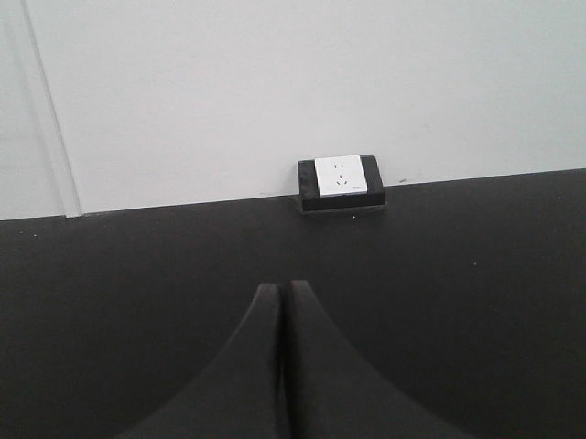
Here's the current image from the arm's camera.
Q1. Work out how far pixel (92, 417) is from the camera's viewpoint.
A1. 40.3 centimetres

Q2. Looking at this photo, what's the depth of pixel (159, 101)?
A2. 79.5 centimetres

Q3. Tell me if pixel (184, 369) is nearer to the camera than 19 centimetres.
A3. no

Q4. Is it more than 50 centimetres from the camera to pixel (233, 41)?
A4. yes

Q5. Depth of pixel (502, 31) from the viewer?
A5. 77.0 centimetres

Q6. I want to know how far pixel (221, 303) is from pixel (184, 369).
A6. 11.2 centimetres

